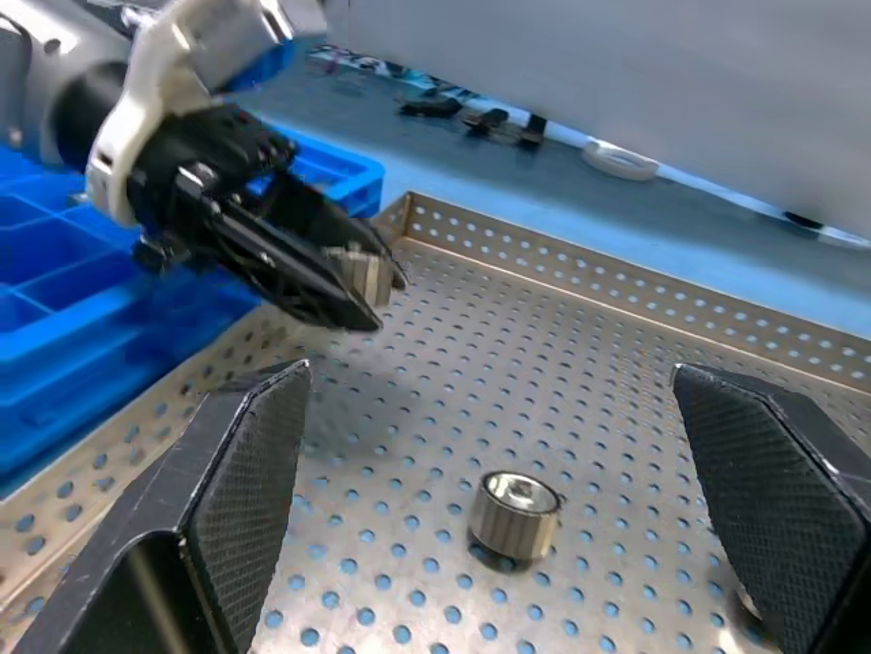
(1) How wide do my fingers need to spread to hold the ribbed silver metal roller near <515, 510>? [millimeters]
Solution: 34mm.
